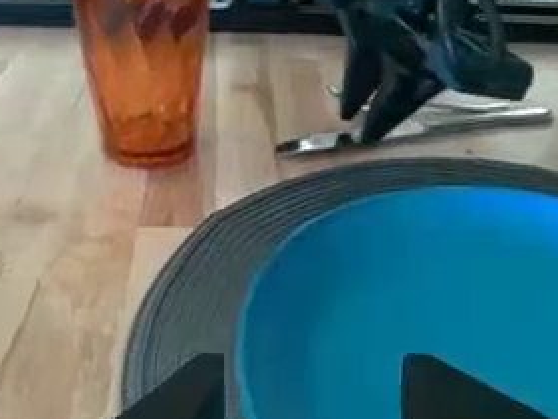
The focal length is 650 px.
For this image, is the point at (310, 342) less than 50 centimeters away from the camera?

Yes

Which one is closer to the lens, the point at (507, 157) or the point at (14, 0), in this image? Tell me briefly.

I'd say the point at (507, 157).

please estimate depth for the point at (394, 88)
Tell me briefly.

Close to 41.0 centimeters.

